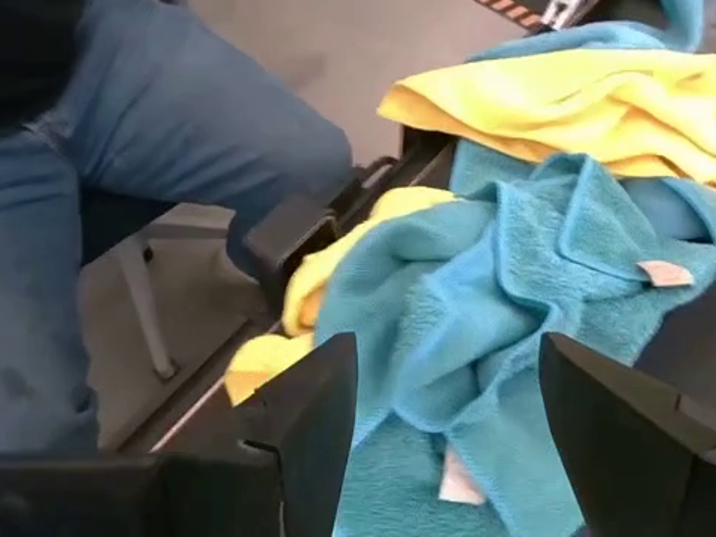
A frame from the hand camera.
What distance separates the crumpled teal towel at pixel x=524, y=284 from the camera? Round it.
around 22 cm
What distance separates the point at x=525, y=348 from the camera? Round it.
around 19 cm
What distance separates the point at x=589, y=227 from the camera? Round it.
around 24 cm
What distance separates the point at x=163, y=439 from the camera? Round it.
around 25 cm
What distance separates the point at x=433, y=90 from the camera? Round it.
around 32 cm
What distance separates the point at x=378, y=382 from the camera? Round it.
around 20 cm
